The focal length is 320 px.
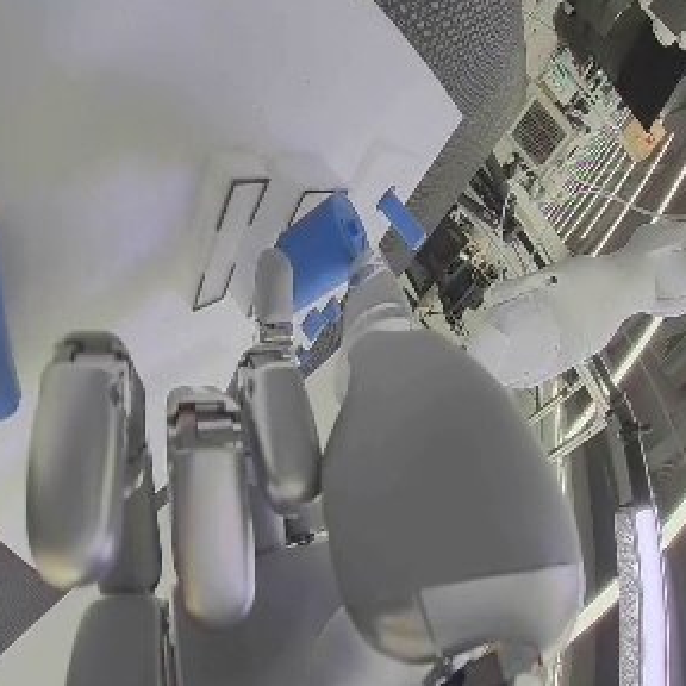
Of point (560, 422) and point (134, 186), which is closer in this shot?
point (134, 186)

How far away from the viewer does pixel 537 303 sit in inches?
13.07

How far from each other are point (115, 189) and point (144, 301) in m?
0.049

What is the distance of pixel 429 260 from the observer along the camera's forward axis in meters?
1.771

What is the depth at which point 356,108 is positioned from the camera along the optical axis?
0.146 metres

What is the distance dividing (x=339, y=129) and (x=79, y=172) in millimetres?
120

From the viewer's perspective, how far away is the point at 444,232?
180.3 cm

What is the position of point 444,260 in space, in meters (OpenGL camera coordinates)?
(0.573, 0.373, -1.746)

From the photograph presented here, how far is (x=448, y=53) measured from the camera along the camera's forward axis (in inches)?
7.23

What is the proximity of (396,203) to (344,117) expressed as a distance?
104mm

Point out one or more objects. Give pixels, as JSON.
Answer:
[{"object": "block", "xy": [327, 246]}]

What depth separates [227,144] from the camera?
100 mm

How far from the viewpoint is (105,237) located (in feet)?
0.269

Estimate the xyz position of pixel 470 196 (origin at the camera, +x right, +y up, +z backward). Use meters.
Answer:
(0.324, 0.299, -0.751)

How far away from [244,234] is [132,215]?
0.156ft

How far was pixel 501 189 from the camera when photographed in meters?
0.669

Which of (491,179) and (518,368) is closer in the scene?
(518,368)

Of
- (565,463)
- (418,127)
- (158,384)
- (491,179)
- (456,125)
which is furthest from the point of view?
(565,463)
